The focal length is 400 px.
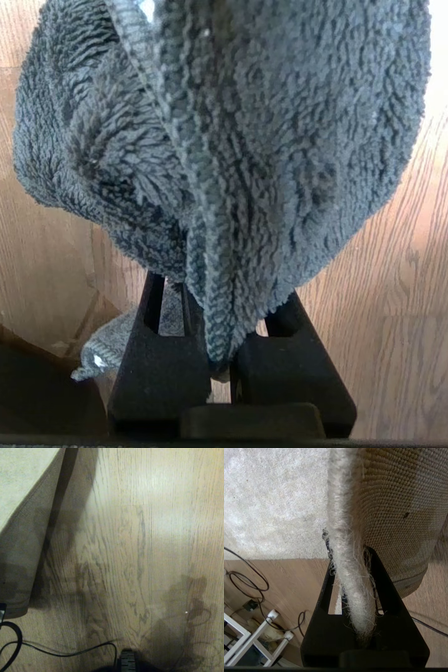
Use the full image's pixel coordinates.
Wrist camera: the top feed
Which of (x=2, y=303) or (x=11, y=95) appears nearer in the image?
(x=11, y=95)

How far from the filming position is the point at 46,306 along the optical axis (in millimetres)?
496

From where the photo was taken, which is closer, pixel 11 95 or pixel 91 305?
pixel 11 95

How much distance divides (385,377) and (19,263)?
0.536 meters

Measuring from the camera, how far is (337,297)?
21.00 inches

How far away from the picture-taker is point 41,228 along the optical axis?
454 mm

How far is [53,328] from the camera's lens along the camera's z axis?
1.676ft

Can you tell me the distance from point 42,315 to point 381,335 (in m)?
0.460

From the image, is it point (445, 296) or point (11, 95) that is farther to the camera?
point (445, 296)

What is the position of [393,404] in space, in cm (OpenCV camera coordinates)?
(25.6, 27.5, 63.6)

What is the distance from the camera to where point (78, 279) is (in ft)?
1.589

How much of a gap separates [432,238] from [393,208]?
71 mm

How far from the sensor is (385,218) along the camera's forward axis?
0.495 m

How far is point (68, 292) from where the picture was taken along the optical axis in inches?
19.31

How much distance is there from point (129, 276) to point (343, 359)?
0.326 m

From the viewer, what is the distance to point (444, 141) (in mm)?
464

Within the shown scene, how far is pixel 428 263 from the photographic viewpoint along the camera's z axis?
533mm

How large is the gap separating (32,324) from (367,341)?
0.456 meters

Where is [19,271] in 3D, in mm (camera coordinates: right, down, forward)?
(-255, 59, 474)

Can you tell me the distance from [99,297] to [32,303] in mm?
91

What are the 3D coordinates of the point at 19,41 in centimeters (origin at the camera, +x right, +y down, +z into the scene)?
(-20.1, -18.0, 37.1)
